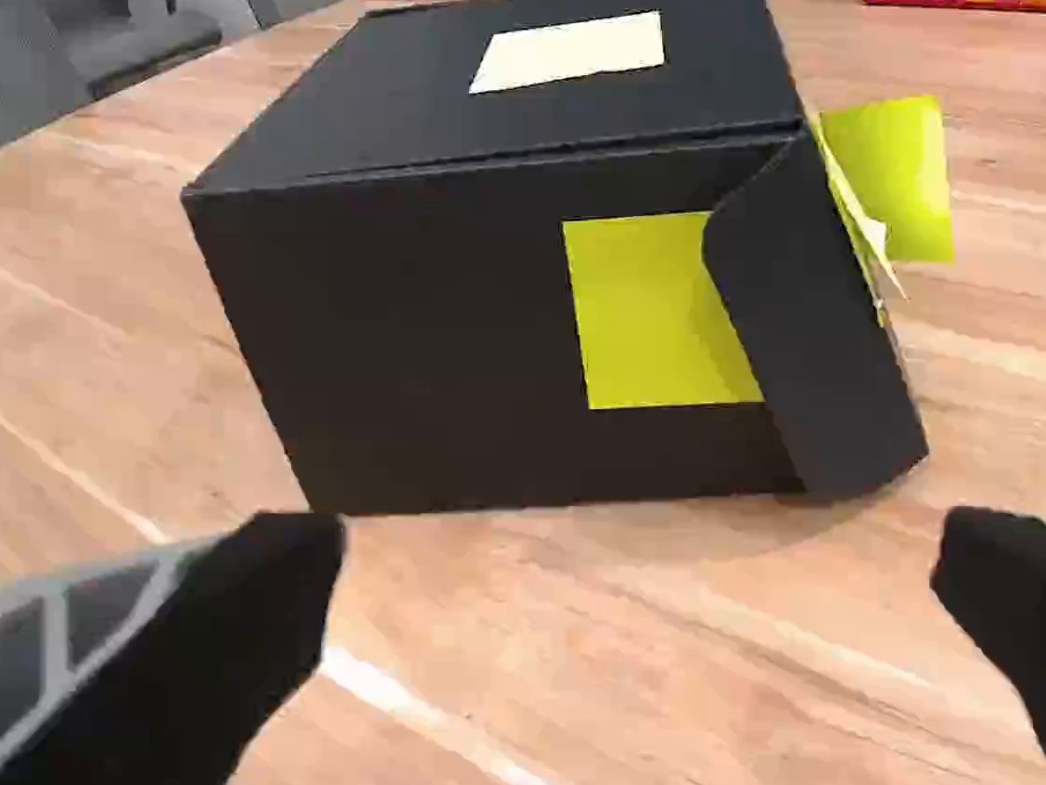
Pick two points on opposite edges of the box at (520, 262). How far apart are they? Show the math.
Physical size ~ 21.8 cm
Edge pixels: (220, 296), (845, 226)
Apparent size = sqrt((845 - 220)**2 + (296 - 226)**2) = 629 px
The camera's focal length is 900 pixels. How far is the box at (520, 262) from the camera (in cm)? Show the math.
Distance = focal length * physical size / apparent size = 900 * 21.8 / 629 = 31.2 cm
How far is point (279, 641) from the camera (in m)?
0.094
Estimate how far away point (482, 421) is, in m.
0.342
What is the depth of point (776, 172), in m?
0.273
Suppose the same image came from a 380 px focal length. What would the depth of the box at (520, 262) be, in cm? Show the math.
Distance = focal length * physical size / apparent size = 380 * 21.8 / 629 = 13.2 cm
